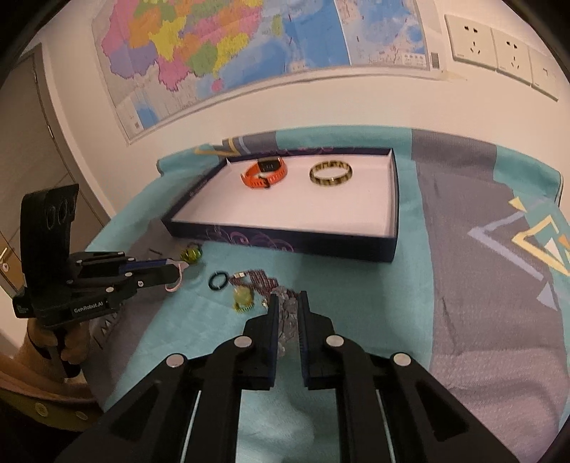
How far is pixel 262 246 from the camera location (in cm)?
22.7

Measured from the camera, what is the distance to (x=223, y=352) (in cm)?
7.1

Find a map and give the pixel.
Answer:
[249, 46]

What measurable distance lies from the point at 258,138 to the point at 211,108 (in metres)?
0.150

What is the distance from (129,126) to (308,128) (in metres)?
0.645

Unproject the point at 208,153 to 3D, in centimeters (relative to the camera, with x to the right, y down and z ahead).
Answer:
(-19.5, -23.0, 48.4)

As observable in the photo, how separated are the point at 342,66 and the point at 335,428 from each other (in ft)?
1.471

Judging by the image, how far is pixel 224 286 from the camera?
0.206 meters

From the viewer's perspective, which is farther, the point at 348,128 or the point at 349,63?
the point at 348,128

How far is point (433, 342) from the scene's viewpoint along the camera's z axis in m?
0.118

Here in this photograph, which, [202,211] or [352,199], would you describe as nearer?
[352,199]

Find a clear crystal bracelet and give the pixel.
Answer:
(288, 313)

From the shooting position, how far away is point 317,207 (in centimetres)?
25.5

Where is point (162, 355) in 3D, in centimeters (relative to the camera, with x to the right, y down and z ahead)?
(-11.6, 10.2, 16.1)

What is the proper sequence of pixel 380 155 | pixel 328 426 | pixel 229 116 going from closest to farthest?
pixel 328 426, pixel 380 155, pixel 229 116

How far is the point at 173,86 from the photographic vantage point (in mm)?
380

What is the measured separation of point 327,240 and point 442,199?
0.542ft

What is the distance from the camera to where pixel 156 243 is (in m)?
0.296

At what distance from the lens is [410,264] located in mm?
171
